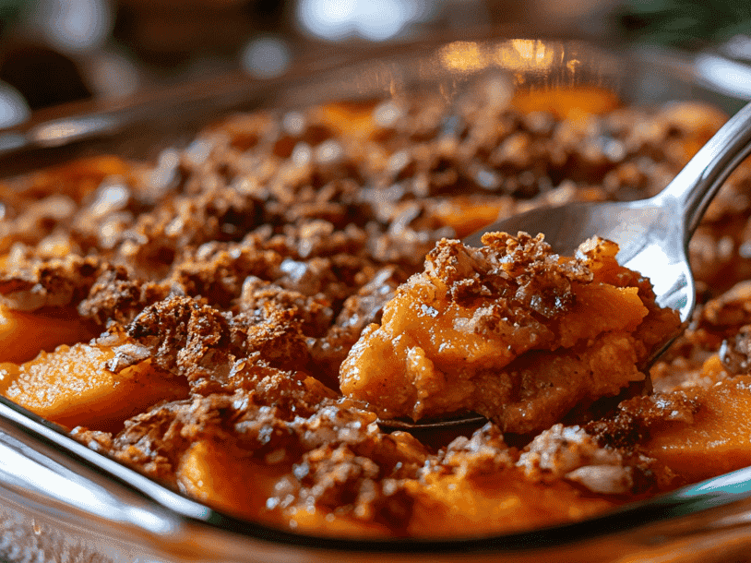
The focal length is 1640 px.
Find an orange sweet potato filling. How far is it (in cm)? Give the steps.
Location: (505, 333)
Edges: (343, 365), (672, 314)
Apparent size = √((672 - 343)² + (365 - 314)²) = 333 px
Real size ≈ 6.9 cm
Depth = focal length × real size / apparent size = 1640 × 6.9 / 333 = 34.0 cm
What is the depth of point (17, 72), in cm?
50.3
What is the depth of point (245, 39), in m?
0.589
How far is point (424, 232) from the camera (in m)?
0.390
